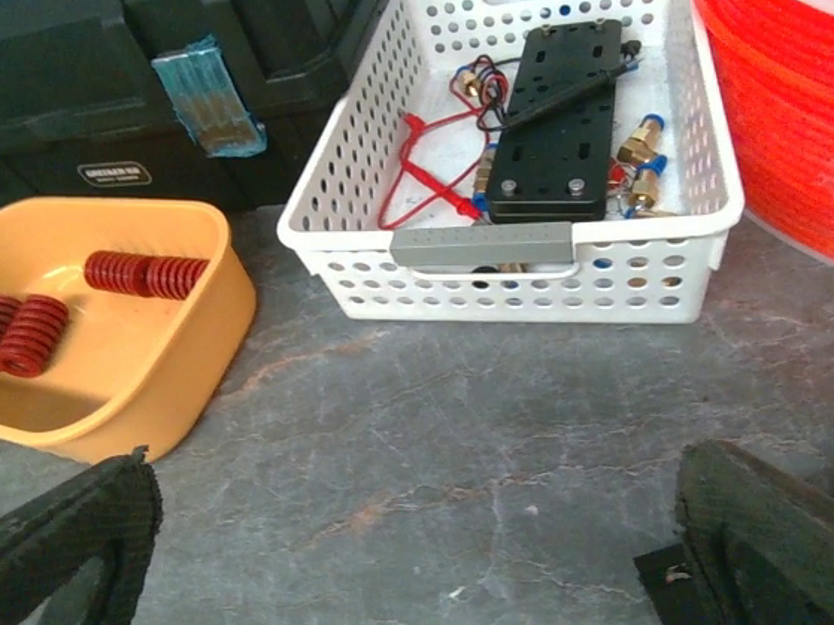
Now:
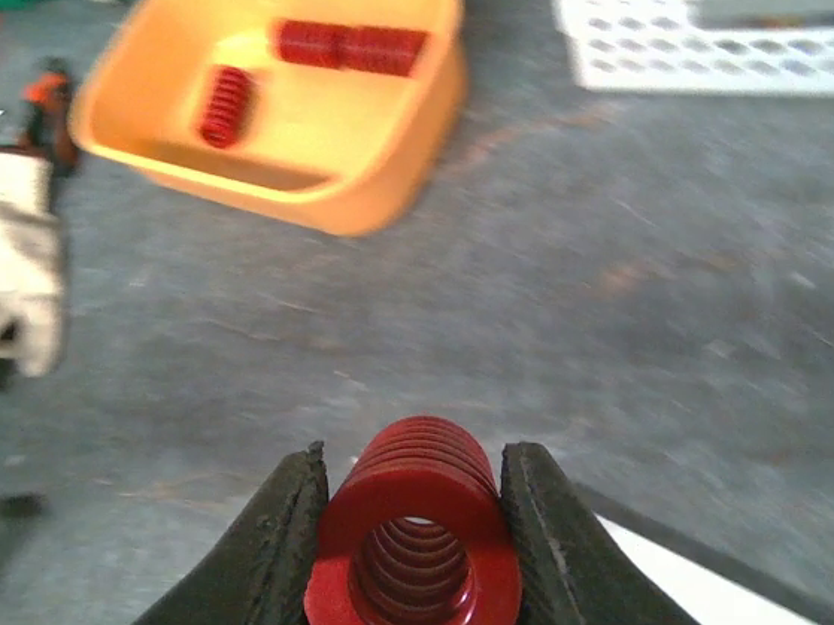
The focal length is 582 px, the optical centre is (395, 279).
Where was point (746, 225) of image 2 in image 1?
[485, 453]
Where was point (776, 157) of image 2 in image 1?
[512, 382]
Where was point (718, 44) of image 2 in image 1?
[443, 283]
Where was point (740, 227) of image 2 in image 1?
[479, 455]
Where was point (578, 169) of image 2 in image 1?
[340, 397]
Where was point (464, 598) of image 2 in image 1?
out of view
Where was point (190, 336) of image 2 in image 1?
out of view
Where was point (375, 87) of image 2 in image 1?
[171, 317]
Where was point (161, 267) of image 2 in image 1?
out of view
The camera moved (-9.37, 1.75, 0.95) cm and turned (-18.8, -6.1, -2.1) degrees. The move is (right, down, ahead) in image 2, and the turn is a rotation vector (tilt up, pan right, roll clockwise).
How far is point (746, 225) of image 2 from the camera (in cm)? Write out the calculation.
Match in image 1: (485, 453)
Lens distortion: small
With the camera's turn undone = (485, 453) rotated by (18.8, 6.1, 2.1) degrees = (542, 263)
Shift in x = 542 - 746 = -204 px
Pixels from centre = 542 - 395 = 147 px
Depth = (focal length · move right - pixels from centre · move ahead) / shift = (582 · (-9.37) - 147 · 0.95) / (-204) = (-5453.34 - 139.65) / (-204) = -5592.99 / (-204) = 27.4 cm
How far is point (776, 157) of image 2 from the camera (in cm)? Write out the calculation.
Match in image 1: (512, 382)
Lens distortion: small
With the camera's turn undone = (512, 382) rotated by (18.8, 6.1, 2.1) degrees = (577, 195)
Shift in x = 577 - 776 = -199 px
Pixels from centre = 577 - 395 = 182 px
Depth = (focal length · move right - pixels from centre · move ahead) / shift = (582 · (-9.37) - 182 · 0.95) / (-199) = (-5453.34 - 172.9) / (-199) = -5626.24 / (-199) = 28.3 cm
